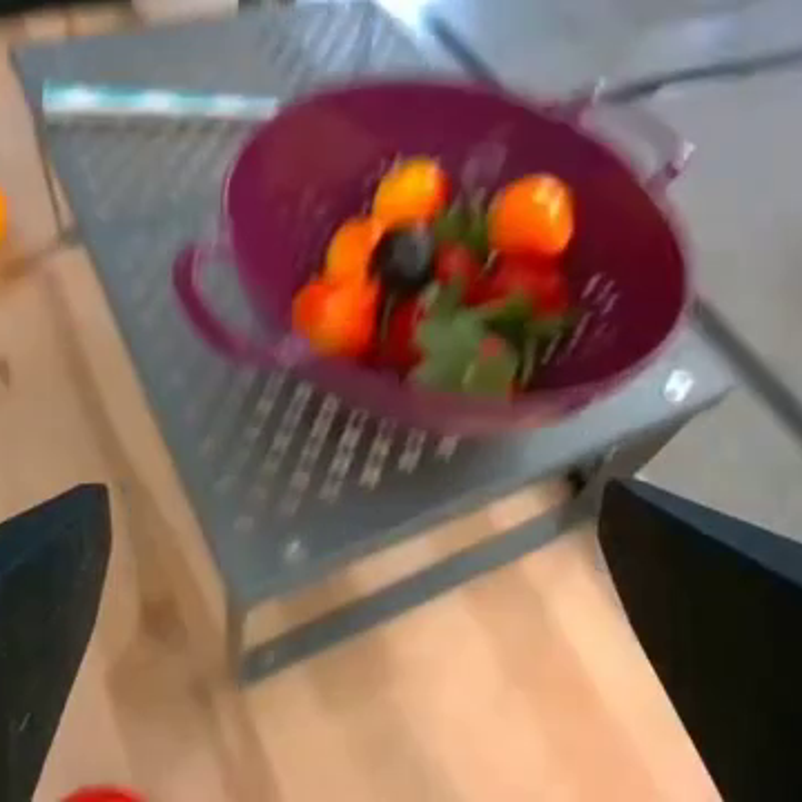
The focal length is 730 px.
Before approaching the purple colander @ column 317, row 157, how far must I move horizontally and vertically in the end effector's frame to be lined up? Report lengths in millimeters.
Left: 6 millimeters / up: 44 millimeters
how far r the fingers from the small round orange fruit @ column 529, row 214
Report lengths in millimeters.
About 184 millimeters
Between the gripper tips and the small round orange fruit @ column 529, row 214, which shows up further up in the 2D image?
The small round orange fruit @ column 529, row 214
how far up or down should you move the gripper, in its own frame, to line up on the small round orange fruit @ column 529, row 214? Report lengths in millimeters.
Up: 26 millimeters
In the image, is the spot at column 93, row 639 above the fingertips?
No
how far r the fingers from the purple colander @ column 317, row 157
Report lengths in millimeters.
About 199 millimeters
